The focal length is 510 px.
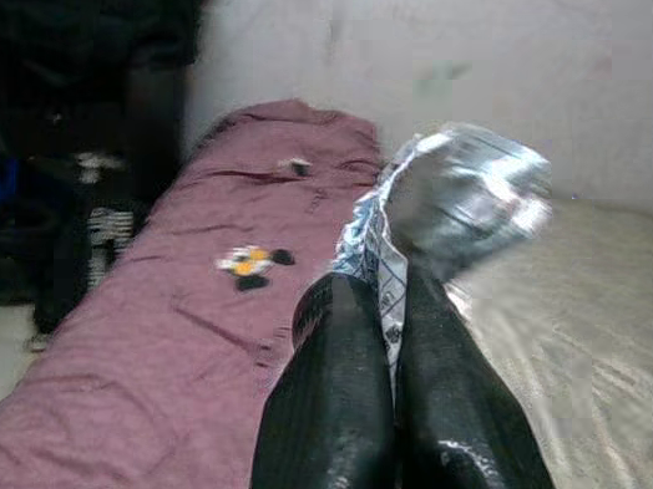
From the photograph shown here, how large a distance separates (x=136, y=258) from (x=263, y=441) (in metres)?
0.80

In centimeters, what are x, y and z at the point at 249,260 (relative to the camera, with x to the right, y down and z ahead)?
(-12.7, 2.8, 83.7)

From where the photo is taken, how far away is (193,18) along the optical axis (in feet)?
3.58

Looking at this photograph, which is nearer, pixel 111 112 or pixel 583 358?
pixel 583 358

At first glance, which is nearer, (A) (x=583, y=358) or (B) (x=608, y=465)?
(B) (x=608, y=465)

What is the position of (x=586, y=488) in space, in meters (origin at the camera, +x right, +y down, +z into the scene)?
(0.290, 0.273, 0.555)

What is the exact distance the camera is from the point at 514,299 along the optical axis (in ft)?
2.96

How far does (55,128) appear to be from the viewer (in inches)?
42.75

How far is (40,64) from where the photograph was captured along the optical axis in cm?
100.1

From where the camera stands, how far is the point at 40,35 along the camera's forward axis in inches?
37.89

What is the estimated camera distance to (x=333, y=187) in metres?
1.14

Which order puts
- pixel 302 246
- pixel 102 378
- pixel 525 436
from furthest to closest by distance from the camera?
pixel 302 246, pixel 102 378, pixel 525 436

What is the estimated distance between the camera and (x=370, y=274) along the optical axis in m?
0.09

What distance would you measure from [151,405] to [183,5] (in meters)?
0.84

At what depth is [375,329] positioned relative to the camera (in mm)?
71

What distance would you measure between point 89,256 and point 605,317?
1063 mm

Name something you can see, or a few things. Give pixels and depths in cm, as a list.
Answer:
- crumpled silver wrapper (457, 195): 10.6 cm

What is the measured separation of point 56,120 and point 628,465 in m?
1.17
